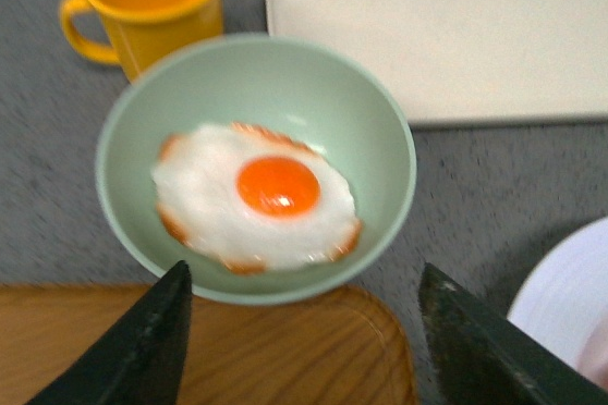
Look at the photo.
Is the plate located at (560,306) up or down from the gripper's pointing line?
It's down in the gripper's frame.
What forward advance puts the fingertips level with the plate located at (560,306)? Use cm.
5.7 centimeters from the fingertips.
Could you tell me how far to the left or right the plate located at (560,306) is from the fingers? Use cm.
Should be 11.7 centimeters right.
